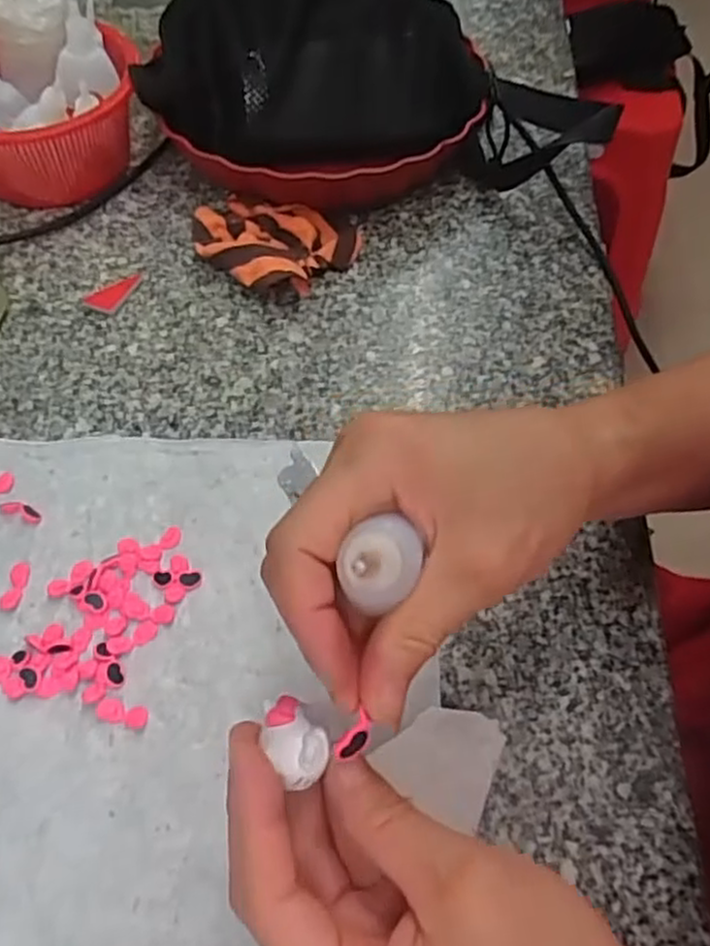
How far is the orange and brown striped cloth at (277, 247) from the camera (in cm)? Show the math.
Endpoints: (192, 232), (359, 252)
True span ≈ 11.3 cm
Span in pixels = sqrt((359 - 192)^2 + (252 - 232)^2) = 168 px
Focal length ≈ 730 px
Distance = focal length * true span / span in pixels = 730 * 11.3 / 168 = 49.1 cm
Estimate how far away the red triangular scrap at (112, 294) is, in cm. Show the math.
Endpoints: (83, 305), (141, 276)
True span ≈ 4.3 cm
Span in pixels = sqrt((141 - 83)^2 + (305 - 276)^2) = 65 px
Distance = focal length * true span / span in pixels = 730 * 4.3 / 65 = 48.3 cm
